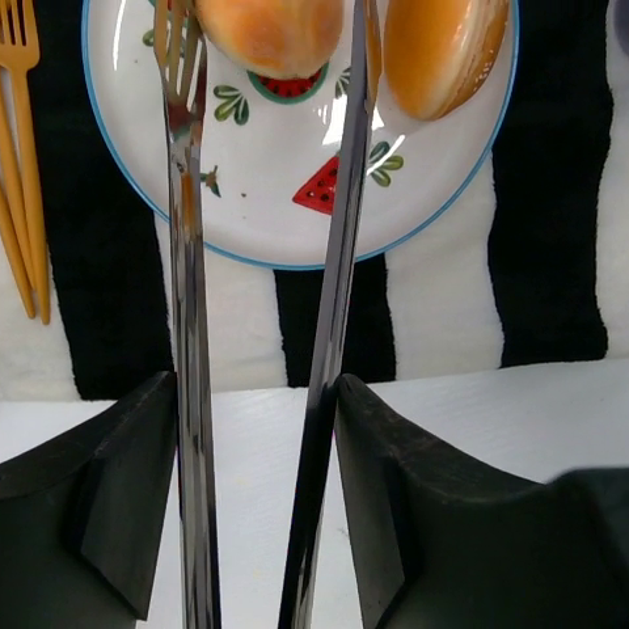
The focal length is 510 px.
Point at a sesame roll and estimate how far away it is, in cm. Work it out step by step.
Position in the image: (442, 46)
Edges: (383, 60), (494, 60)
Size in the image = 494 - 383 = 111 px
Real size ≈ 4.7 cm
Depth = focal length * real size / size in the image = 510 * 4.7 / 111 = 21.6 cm
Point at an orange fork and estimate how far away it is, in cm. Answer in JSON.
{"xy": [19, 157], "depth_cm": 26.1}
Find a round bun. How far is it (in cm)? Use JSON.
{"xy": [267, 29], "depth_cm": 20.9}
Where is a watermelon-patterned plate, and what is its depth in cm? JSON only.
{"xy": [287, 256], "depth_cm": 27.1}
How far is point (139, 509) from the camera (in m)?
0.104
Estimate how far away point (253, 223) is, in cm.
26.9
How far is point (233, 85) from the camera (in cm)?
25.3
